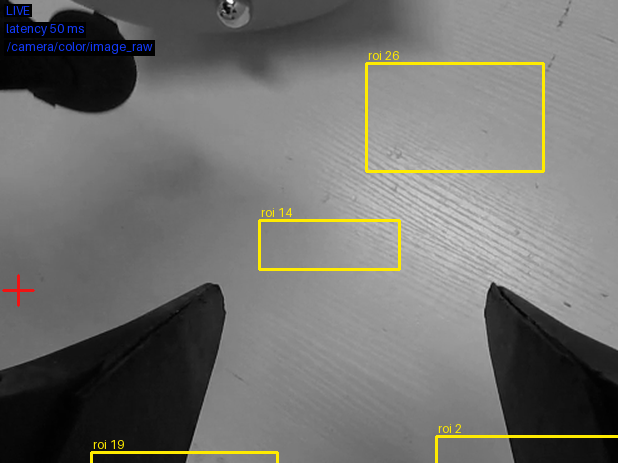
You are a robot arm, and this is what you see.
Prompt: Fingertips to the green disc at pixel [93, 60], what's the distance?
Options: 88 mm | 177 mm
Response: 177 mm

